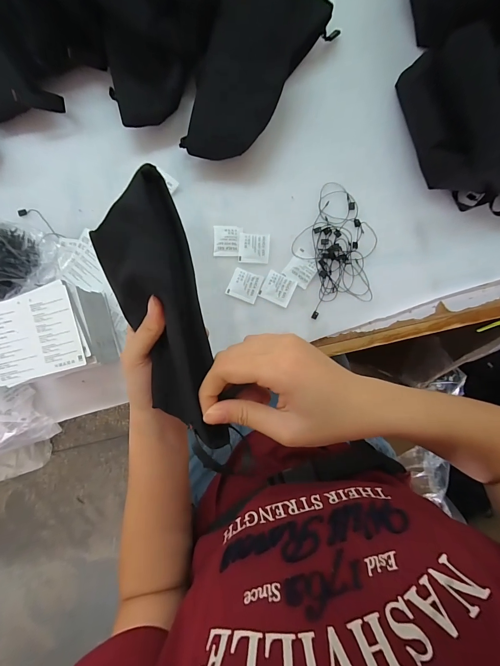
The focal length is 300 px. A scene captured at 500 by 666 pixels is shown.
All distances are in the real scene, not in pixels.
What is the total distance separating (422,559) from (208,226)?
0.400 m

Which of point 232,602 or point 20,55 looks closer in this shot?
point 232,602

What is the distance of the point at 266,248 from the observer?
40.5 cm

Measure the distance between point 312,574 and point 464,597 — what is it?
0.092 meters

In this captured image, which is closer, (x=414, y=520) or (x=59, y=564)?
(x=414, y=520)

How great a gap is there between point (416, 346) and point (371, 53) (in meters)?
0.488

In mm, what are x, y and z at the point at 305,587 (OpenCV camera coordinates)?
(38, 175, 205)

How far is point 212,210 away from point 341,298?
213 mm

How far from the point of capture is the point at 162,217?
0.630ft

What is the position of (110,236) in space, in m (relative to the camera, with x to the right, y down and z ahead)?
(-0.102, -0.071, 0.219)

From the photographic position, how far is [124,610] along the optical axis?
0.285m

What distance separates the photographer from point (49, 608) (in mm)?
1172

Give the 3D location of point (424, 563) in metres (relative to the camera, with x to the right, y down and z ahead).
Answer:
(0.118, 0.156, 0.202)

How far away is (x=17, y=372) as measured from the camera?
0.329m

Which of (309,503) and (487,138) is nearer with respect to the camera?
(309,503)

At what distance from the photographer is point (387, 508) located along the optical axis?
0.245 metres

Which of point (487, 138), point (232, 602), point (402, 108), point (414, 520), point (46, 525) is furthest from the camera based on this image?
point (46, 525)

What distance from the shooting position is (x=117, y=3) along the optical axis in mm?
329

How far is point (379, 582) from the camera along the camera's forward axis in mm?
202

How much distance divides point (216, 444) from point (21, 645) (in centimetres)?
172.1

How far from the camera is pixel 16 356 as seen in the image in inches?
13.00

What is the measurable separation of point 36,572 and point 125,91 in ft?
5.160

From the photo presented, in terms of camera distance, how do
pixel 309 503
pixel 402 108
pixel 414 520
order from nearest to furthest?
pixel 414 520
pixel 309 503
pixel 402 108
